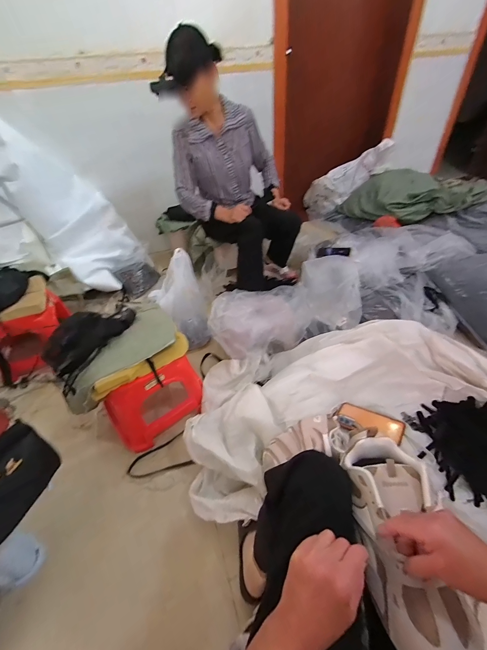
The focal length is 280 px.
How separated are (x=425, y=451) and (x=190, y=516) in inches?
24.39

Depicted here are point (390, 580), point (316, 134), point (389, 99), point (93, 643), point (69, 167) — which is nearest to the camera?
point (390, 580)

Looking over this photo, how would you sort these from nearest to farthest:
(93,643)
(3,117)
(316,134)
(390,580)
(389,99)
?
1. (390,580)
2. (93,643)
3. (3,117)
4. (389,99)
5. (316,134)

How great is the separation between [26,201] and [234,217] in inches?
41.05

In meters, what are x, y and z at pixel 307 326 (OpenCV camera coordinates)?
(0.251, 0.007, 1.091)

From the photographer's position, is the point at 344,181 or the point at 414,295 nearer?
the point at 414,295

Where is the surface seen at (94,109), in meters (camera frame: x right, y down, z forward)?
(-0.732, -1.059, 1.369)

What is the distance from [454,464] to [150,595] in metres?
0.783

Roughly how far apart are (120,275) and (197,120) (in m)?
0.860

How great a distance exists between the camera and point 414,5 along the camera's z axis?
5.181ft

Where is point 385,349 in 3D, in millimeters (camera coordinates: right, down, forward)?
(403, 68, 787)

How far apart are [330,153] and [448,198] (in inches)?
40.04

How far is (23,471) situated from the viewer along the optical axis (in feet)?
1.873

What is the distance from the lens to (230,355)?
3.353 feet

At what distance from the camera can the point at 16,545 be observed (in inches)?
26.07

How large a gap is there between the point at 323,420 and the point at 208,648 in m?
0.526

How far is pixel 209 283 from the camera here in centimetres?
149.8

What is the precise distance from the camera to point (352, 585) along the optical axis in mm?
296

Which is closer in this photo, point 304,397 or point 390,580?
point 390,580

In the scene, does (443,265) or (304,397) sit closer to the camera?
(304,397)

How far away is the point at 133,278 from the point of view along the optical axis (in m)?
1.503

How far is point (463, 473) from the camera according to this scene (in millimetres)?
661

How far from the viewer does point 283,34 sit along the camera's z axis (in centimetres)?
145.7
